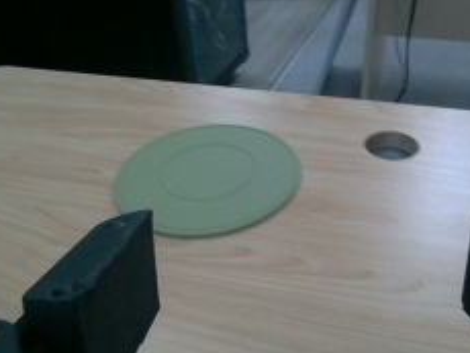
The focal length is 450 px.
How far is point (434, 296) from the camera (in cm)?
27.8
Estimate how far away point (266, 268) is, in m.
0.30
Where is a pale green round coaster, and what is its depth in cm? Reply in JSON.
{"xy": [213, 174], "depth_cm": 38.2}
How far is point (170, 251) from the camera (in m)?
0.32
